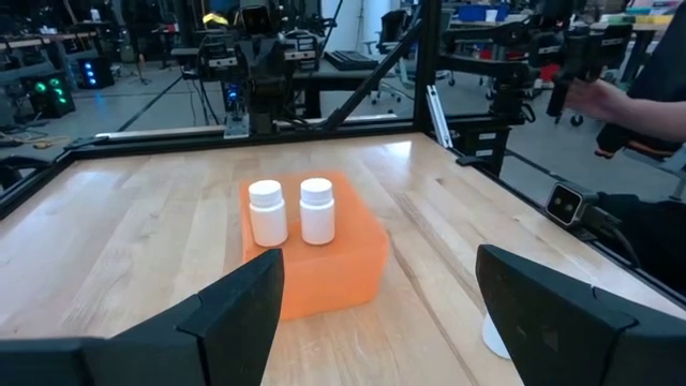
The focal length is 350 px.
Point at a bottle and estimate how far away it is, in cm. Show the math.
Position in the image: (315, 187)
Endpoints: (317, 178), (317, 245)
Size in the image = 245 − 178 = 67 px
Actual size ≈ 7.6 cm
Distance = focal length × actual size ÷ size in the image = 350 × 7.6 ÷ 67 = 39.7 cm
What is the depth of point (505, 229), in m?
0.444
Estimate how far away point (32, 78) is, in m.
3.470
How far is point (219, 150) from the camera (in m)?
0.696
